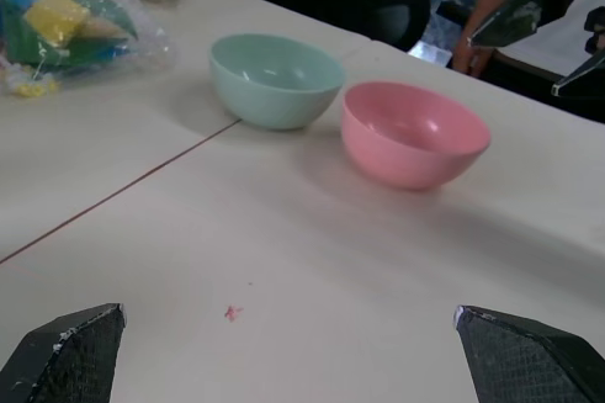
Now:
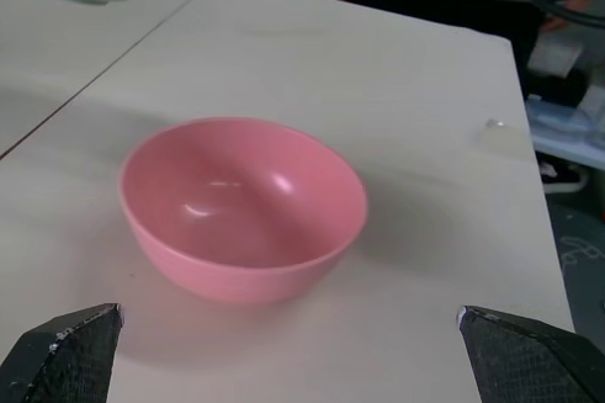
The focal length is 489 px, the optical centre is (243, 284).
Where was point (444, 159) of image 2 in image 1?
[557, 245]
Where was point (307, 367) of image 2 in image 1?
[390, 396]
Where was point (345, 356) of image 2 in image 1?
[426, 396]
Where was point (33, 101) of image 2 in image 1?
[194, 125]
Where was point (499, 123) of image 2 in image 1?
out of view
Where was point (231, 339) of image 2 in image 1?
[327, 355]
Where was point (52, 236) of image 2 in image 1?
[193, 236]
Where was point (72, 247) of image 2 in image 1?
[207, 249]
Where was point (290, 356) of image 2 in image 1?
[376, 383]
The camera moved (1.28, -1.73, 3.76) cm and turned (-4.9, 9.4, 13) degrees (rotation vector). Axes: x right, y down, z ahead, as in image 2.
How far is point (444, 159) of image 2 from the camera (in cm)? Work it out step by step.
In image 1: (557, 245)
Lens distortion: small
Without the rotation = (557, 245) rotated by (4.9, -9.4, -13) degrees = (438, 151)
Parallax in y = 151 - 159 = -8 px, too small to triangulate
Depth ≈ 39.8 cm
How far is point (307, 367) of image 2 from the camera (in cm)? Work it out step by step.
In image 1: (390, 396)
Lens distortion: small
Without the rotation = (390, 396) rotated by (4.9, -9.4, -13) degrees = (321, 325)
Parallax in y = 325 - 367 = -42 px
Pixels from centre = 325 - 284 = 41 px
Depth = (focal length × move down - pixels from centre × move ahead) / parallax = (489 × (-1.73) - 41 × 3.76) / (-42) = (-845.97 - 154.16) / (-42) = -1000.13 / (-42) = 23.8 cm
